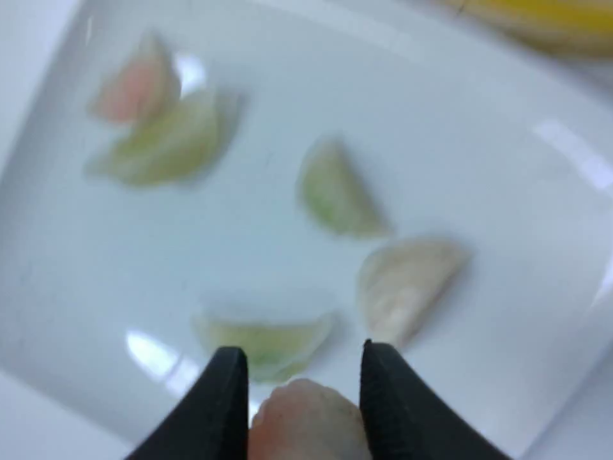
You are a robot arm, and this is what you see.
When the point at 345,121 and the point at 84,381 are compared by camera distance, the farther is the point at 84,381.
From the lens, the point at 471,342 is about 26.0 centimetres away.
The distance separating the point at 0,160 and the point at 163,82 is roughly 9.1 centimetres.
In camera coordinates, the point at 357,218 has a depth of 25.6 centimetres.
Relative to the camera, the point at 283,23 sits at a depth of 24.3 centimetres.
The point at 0,160 appears at a camera distance of 27.1 centimetres.
The z-distance from the camera to the point at 163,82 is 25.4 centimetres.
The distance from the point at 283,23 to the point at 84,381 is 20.0 centimetres.
